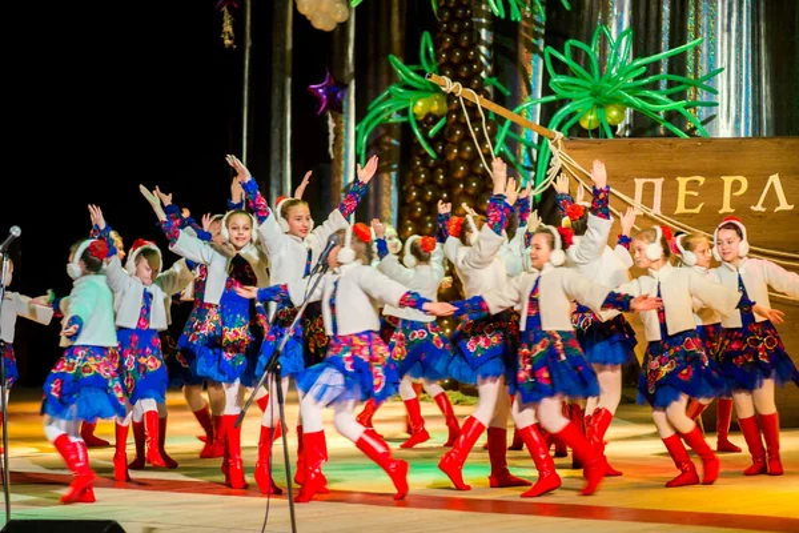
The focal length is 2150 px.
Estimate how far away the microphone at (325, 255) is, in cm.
790.3
